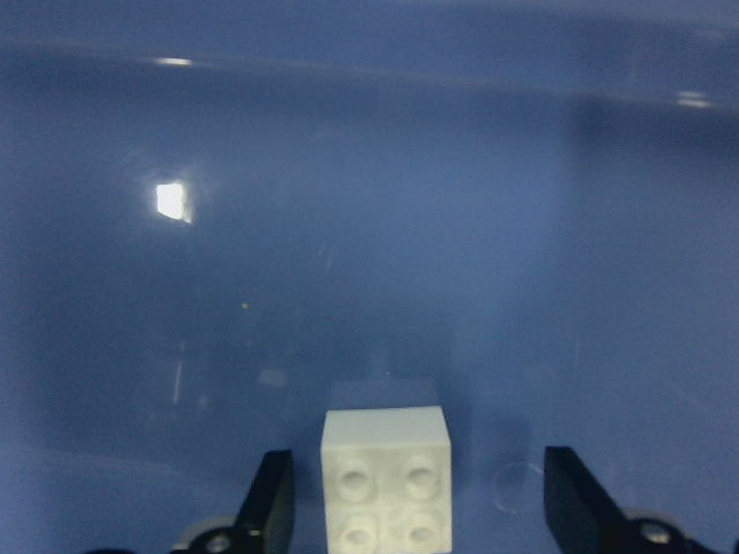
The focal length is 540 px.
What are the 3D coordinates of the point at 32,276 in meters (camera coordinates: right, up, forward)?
(-0.091, 0.000, 0.147)

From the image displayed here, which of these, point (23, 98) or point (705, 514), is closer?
point (23, 98)

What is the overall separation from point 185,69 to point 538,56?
8.6 cm

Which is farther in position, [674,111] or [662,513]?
[662,513]

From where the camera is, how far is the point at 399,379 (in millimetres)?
152

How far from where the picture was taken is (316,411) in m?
0.155

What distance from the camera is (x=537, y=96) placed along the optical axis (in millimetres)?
134

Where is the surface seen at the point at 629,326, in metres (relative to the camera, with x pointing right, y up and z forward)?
(0.072, -0.014, 0.149)

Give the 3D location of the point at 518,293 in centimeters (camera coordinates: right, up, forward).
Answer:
(4.0, -0.5, 14.7)

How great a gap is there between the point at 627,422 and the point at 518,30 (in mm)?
111

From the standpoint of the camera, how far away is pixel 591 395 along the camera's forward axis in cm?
15.3

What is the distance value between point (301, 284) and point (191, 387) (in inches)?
1.72

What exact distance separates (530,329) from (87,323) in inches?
4.79

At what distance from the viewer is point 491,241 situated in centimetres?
14.4

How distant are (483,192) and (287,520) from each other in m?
0.098

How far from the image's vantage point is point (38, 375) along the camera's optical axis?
15.3 centimetres

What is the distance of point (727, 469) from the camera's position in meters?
0.158

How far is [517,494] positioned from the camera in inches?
6.26

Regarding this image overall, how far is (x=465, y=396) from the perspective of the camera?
0.153m

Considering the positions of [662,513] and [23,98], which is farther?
[662,513]

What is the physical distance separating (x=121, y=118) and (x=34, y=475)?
10.7 centimetres
